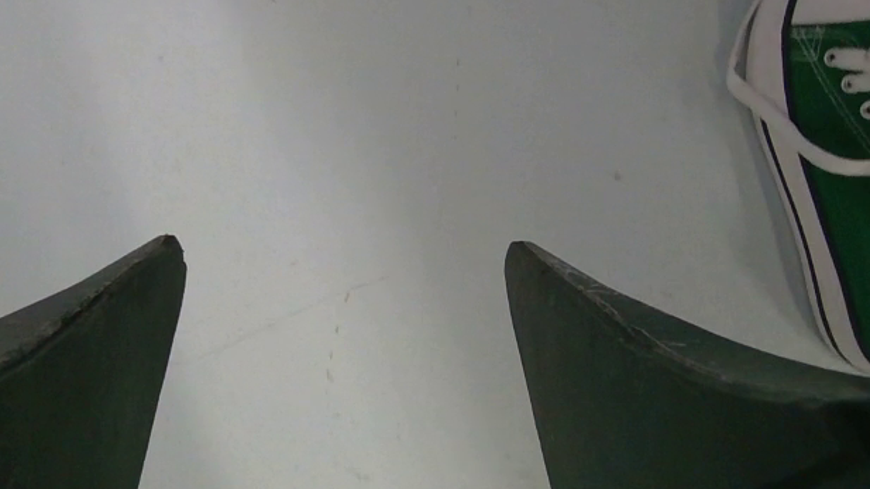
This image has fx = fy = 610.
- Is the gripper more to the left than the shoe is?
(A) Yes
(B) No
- (A) Yes
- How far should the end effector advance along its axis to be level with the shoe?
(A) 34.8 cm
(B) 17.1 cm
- (B) 17.1 cm
